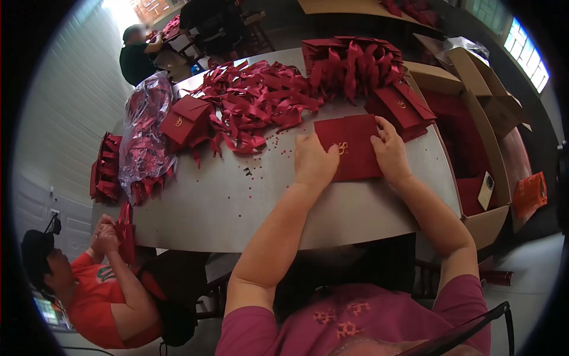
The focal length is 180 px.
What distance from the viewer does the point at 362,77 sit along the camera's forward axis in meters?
0.388

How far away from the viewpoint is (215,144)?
1.443 ft

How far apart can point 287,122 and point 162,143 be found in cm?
38.4

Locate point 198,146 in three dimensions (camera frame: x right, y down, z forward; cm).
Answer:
(-26.6, -11.9, 46.4)

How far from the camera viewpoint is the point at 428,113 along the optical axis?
33.6 cm

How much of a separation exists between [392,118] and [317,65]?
22.1 centimetres

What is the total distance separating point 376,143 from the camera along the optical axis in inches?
13.03

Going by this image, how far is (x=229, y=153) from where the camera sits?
44.2 cm

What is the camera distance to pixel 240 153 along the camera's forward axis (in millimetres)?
433

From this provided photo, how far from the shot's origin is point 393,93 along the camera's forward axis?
1.251 feet

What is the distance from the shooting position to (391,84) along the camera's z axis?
1.278 ft

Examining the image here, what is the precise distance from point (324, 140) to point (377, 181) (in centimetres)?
15.5

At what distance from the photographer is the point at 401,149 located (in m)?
0.295

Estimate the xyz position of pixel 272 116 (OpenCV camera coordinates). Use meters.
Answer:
(-0.049, -0.181, 0.436)

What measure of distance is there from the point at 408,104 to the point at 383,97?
70mm

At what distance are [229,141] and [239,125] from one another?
0.048 m

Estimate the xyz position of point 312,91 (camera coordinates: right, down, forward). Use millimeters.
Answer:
(55, -255, 431)

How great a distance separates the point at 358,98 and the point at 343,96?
44mm
